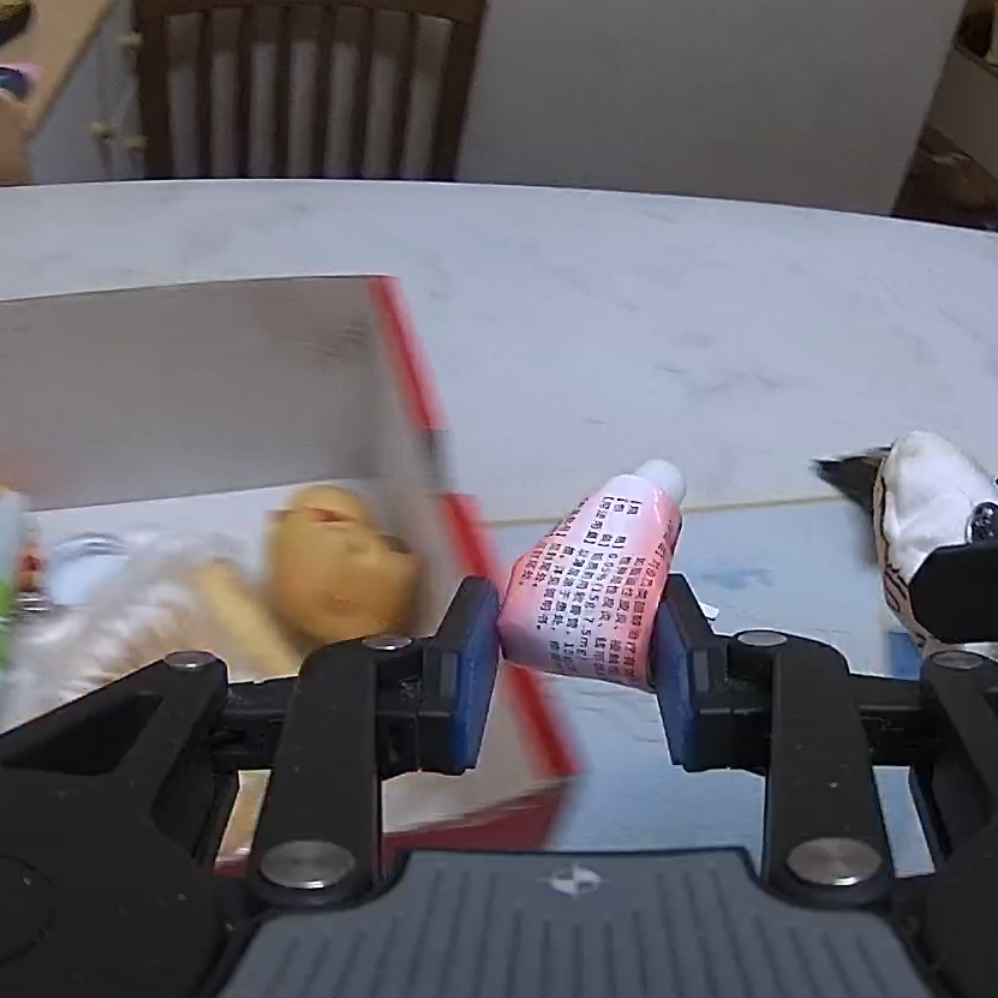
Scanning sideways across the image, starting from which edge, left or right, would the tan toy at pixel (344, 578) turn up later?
Right
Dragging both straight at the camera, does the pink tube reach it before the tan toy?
Yes
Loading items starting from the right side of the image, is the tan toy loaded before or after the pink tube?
After
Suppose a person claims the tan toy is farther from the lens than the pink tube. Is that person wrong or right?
Right
